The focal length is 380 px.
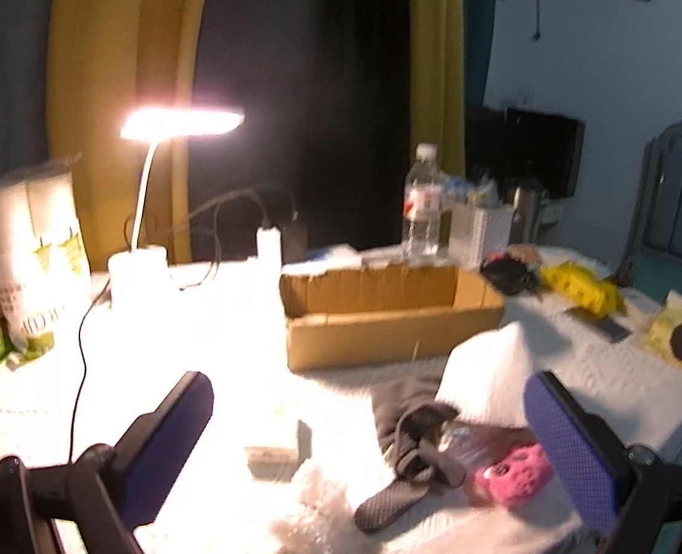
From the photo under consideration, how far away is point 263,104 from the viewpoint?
922 mm

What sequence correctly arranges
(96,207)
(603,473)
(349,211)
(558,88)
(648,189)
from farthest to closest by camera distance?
(558,88), (648,189), (349,211), (96,207), (603,473)

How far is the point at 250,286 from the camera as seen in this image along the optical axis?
585mm

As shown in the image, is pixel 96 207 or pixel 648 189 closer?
pixel 96 207

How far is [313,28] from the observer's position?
0.924 metres

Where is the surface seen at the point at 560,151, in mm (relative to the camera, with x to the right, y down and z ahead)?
(1156, -668, 1658)

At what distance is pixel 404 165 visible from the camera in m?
1.196

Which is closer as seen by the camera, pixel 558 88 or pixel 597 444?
pixel 597 444

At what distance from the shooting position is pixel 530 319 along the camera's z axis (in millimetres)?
513

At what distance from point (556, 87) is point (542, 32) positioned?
0.380 metres

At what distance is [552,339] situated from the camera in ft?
1.512

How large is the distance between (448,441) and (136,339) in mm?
378

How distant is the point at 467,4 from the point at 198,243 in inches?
64.26

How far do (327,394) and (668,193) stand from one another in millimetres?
2249

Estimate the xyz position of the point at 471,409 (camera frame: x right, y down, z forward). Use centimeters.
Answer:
(10.8, 11.2, 28.6)

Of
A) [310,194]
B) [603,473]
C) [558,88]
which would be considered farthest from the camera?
[558,88]

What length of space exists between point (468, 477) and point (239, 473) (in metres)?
0.187

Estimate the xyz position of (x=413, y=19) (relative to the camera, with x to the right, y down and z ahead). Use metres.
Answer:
(0.222, -0.833, 0.990)

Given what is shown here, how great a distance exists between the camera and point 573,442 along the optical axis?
7.4cm

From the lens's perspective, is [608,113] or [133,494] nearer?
[133,494]

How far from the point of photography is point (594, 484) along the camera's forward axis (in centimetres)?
6.2

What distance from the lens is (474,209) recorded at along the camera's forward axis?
26.09 inches

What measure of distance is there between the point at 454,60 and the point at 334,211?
2.187 feet
